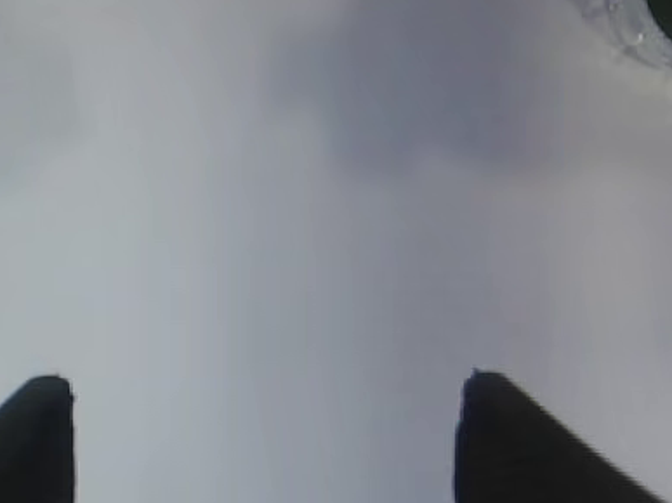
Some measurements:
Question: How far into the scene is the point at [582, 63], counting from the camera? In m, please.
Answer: 0.283 m.

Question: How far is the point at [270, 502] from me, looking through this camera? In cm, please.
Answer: 28.0 cm.

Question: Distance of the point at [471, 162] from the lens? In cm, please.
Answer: 27.9 cm.

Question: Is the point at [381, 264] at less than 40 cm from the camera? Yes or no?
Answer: Yes.

